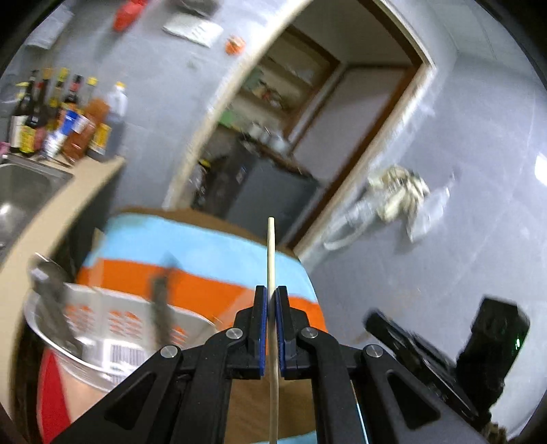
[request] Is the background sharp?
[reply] No, it's slightly blurry.
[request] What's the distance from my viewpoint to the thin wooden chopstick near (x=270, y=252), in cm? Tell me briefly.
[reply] 14.0 cm or so.
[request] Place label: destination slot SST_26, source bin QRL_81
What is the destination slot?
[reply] The destination slot is SST_26.
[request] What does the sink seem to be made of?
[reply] Metal, likely stainless steel
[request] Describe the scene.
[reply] A black gripper holds a thin wooden stick upright in what looks like a kitchen. A white slotted basket holding dark utensils sits on the left, near a counter with bottles and a metal sink. Behind are a blue and orange surface, grey walls and a wood-framed opening, with plastic bags hanging on the right.
